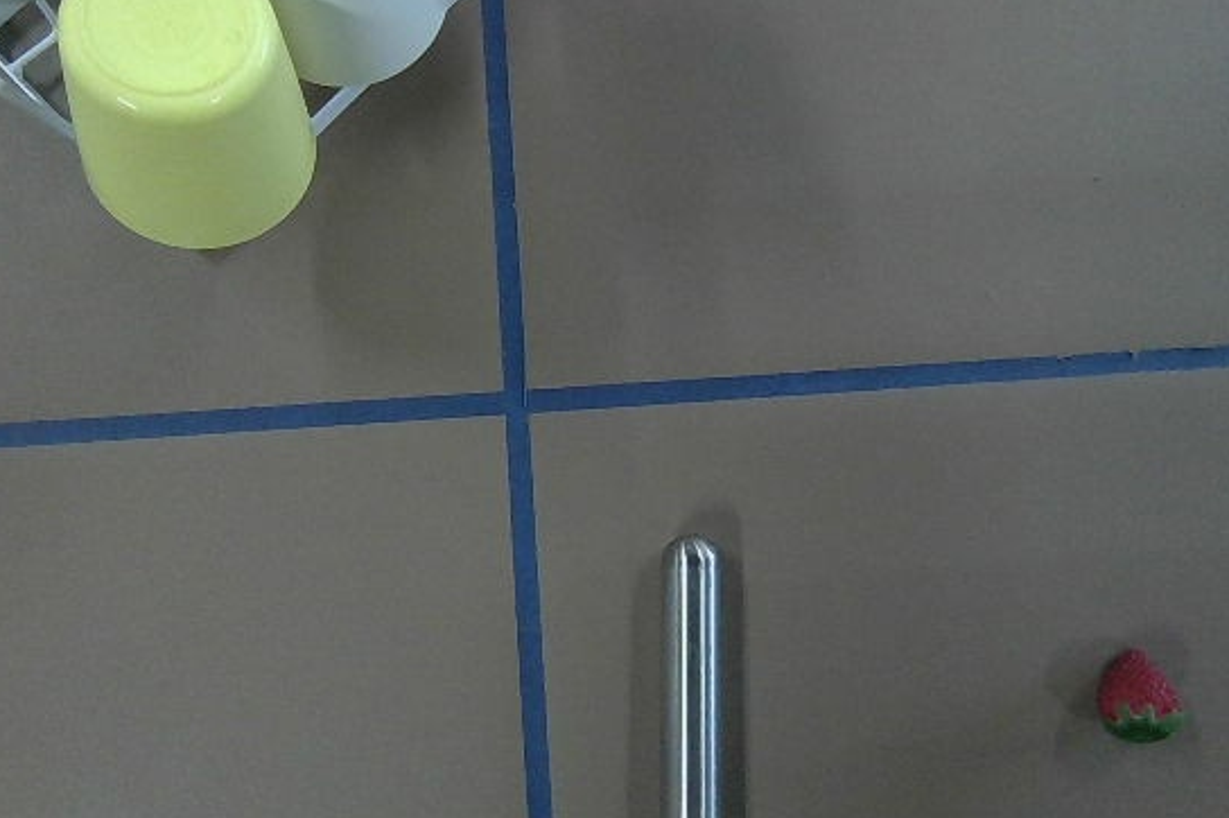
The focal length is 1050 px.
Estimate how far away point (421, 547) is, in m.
0.431
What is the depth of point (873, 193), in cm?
45.3
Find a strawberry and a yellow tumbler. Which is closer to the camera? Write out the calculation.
Strawberry: pixel (1137, 703), depth ≈ 41.3 cm
Yellow tumbler: pixel (188, 114), depth ≈ 29.1 cm
Comparison: 29.1 < 41.3
Answer: yellow tumbler
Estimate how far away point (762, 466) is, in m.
0.440
